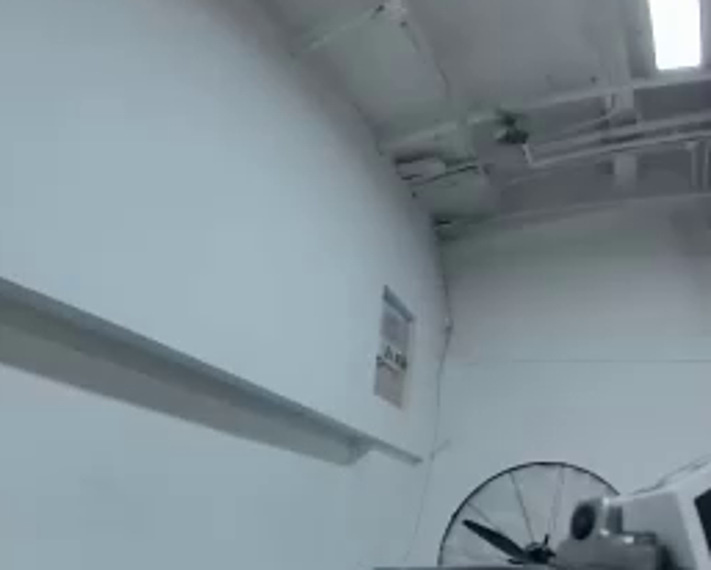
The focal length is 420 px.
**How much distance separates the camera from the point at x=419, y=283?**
~281 cm

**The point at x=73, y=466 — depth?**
~83 cm

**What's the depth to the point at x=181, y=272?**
~111 cm

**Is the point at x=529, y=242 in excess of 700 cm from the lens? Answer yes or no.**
no

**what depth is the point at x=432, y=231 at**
~324 cm

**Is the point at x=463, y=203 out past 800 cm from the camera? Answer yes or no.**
no

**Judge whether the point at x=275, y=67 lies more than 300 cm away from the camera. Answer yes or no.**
no

